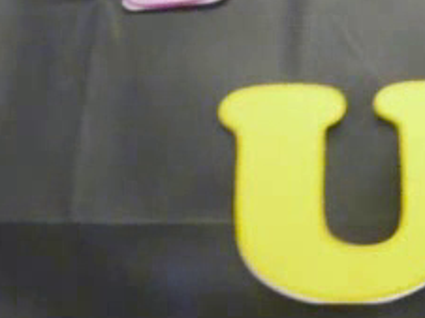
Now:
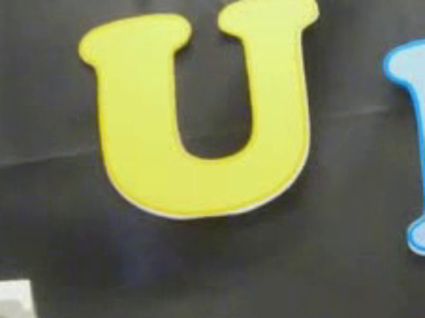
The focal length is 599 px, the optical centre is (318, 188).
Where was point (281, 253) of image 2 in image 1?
out of view
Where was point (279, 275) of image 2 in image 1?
out of view
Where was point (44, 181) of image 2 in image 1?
[164, 245]
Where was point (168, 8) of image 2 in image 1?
[320, 79]
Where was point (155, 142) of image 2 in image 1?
[297, 221]
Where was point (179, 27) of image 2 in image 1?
[333, 102]
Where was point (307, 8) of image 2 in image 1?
out of view
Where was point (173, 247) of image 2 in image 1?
out of view
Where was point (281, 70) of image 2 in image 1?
out of view
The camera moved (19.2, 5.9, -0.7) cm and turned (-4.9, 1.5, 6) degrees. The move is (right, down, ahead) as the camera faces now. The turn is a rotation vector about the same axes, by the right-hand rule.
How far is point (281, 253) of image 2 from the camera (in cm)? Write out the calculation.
Match in image 1: out of view, so can't triangulate
Depth by eye ≈ 86.1 cm
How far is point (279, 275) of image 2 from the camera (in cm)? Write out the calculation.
Match in image 1: out of view, so can't triangulate
Depth by eye ≈ 86.1 cm
